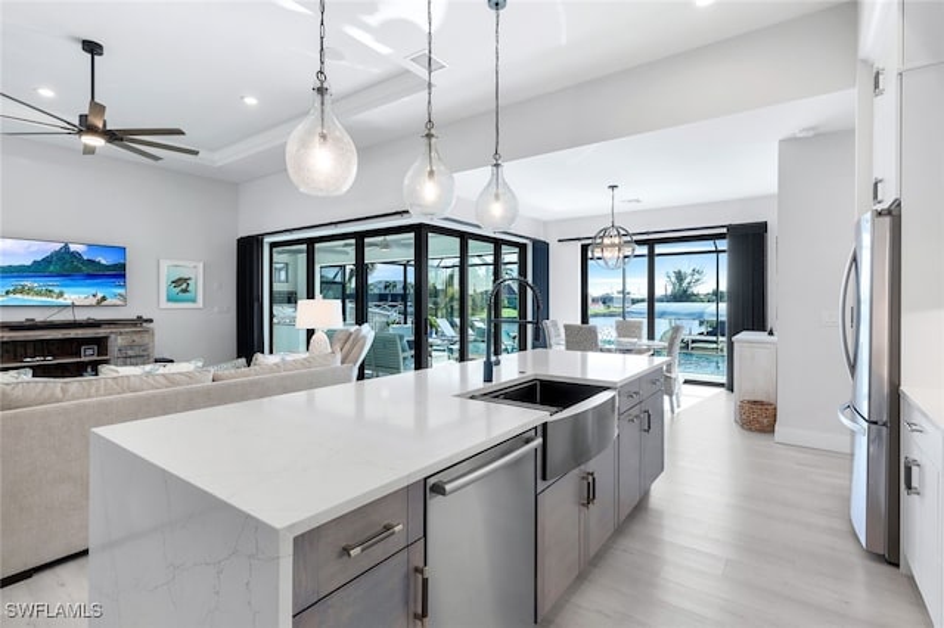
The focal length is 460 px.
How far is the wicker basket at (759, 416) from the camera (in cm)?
426.2
